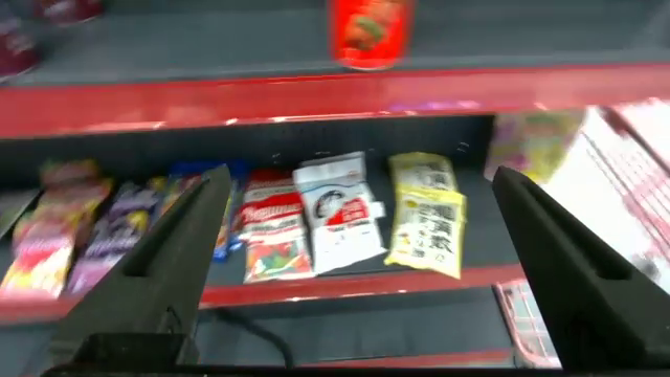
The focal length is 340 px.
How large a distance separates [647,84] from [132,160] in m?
0.86

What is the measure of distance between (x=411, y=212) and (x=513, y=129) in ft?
0.86

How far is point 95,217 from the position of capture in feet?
2.31

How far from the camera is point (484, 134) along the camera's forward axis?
2.508 ft

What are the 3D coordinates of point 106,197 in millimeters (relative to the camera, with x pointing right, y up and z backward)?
(-487, -15, -733)

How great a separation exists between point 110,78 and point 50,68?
0.07 metres

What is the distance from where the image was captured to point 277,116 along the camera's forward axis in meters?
0.31

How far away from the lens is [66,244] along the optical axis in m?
0.64

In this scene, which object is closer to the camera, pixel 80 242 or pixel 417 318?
pixel 80 242

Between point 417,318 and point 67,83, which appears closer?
point 67,83

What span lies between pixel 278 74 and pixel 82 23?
26.2cm

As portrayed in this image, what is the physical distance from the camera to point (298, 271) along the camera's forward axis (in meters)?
0.62

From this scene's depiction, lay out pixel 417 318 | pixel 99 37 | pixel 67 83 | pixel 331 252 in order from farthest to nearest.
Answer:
pixel 417 318 > pixel 331 252 > pixel 99 37 > pixel 67 83

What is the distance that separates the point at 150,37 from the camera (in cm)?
35.4

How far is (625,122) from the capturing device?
582mm

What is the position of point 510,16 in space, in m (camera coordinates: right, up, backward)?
(0.193, 0.191, -0.377)

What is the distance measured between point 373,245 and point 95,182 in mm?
622

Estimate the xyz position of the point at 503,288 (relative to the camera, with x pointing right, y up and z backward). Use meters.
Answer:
(0.489, -0.286, -1.002)

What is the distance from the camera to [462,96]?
0.32 meters

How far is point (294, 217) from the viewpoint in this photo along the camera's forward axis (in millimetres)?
652

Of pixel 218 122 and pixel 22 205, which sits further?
pixel 22 205

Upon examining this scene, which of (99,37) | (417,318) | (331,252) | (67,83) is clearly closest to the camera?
(67,83)

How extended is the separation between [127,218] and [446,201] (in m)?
0.64
